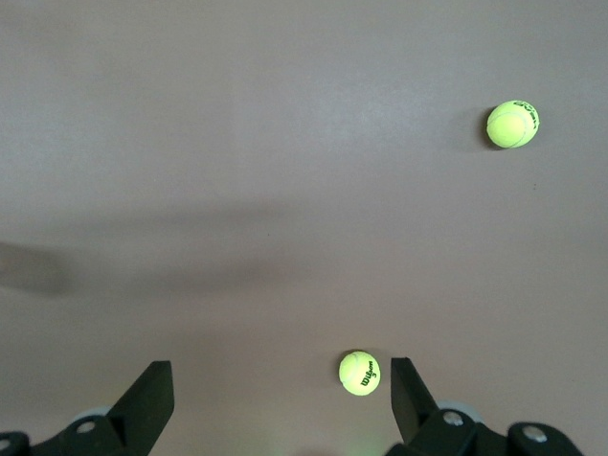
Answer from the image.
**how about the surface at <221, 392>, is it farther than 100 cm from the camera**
no

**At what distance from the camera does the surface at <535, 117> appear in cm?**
roughly 51.2 cm

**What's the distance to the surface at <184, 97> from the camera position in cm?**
roughly 55.5 cm

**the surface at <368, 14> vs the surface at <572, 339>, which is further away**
the surface at <572, 339>

